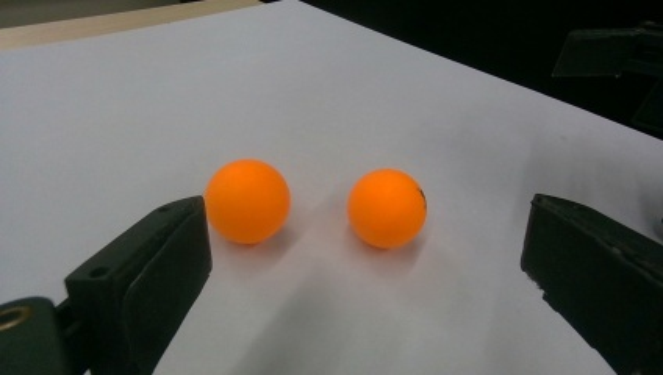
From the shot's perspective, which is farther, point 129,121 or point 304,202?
point 129,121

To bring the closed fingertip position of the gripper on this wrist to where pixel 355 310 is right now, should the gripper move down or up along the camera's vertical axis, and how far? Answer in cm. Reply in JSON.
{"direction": "down", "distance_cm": 4.9}

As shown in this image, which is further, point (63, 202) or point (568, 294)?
point (63, 202)

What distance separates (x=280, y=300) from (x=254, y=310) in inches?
0.48

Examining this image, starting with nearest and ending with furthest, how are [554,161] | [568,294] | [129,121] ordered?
[568,294] → [129,121] → [554,161]

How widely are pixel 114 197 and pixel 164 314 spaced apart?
13.5 cm

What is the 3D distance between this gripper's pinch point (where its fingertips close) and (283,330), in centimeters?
6.7

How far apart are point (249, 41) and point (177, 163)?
0.200 m

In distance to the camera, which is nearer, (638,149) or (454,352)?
(454,352)

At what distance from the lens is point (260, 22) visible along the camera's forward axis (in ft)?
1.284

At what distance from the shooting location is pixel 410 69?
1.184 ft

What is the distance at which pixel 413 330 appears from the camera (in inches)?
5.91

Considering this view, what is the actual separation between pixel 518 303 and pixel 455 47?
2.127 feet

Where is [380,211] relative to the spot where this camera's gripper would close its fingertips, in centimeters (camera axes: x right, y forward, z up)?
(1.3, 4.4, -0.5)

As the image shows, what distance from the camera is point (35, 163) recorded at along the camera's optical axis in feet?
0.603

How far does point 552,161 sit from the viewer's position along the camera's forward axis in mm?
273

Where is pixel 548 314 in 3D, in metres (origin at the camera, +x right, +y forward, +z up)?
(0.109, 0.167, -0.064)

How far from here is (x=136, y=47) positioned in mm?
299

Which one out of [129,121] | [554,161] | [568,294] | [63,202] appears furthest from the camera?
[554,161]

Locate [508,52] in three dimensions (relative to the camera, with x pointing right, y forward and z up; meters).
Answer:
(0.344, 0.646, 0.259)

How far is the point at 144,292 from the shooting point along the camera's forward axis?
6.2 cm

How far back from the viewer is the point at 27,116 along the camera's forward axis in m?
0.210

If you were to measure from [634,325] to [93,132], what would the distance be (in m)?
0.258

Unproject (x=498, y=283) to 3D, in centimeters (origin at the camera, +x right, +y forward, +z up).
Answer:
(8.8, 17.6, -5.1)

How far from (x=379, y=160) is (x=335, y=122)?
5.0cm

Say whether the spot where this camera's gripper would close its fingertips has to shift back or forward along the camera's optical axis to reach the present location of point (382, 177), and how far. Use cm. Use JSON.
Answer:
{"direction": "forward", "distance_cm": 5.0}

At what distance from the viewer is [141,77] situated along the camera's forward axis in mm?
265
